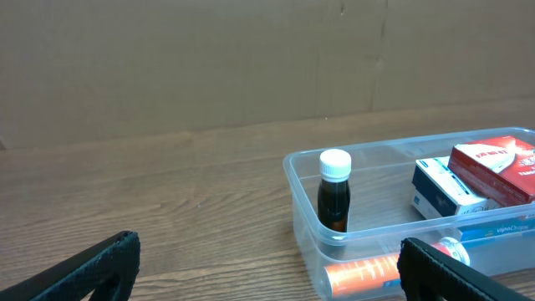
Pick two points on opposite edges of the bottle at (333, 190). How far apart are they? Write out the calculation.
Real span ≈ 2.9 cm
Edges: (318, 189), (348, 191)
Apparent span = sqrt((348 - 318)^2 + (191 - 189)^2) = 30 px
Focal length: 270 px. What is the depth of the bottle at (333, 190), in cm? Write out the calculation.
Distance = focal length * real span / apparent span = 270 * 2.9 / 30 = 26.1 cm
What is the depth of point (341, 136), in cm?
55.7
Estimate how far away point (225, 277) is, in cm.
28.1
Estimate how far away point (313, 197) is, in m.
0.339
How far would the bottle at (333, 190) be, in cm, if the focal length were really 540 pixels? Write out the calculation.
Distance = focal length * real span / apparent span = 540 * 2.9 / 30 = 52.2 cm
